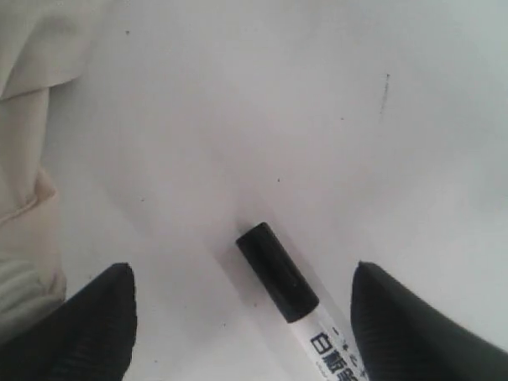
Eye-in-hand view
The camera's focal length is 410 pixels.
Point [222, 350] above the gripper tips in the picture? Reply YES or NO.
NO.
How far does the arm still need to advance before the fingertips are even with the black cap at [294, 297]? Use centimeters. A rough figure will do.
Counting only the direction the gripper points, the black cap at [294, 297] is ahead of the jaw tips by 3 centimeters.
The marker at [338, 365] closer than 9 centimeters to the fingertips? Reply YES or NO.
YES
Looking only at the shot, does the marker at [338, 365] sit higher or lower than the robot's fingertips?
In the shot, the marker at [338, 365] appears lower than the robot's fingertips.
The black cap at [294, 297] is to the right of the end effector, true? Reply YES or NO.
YES
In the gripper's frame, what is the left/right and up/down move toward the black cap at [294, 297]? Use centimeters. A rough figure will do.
The in-plane displacement from the gripper axis to the black cap at [294, 297] amounts to 2 centimeters right and 2 centimeters down.
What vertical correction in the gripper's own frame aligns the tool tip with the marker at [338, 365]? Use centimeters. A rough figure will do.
The up/down move of the end effector in its own frame that lines it up with the marker at [338, 365] is 4 centimeters down.
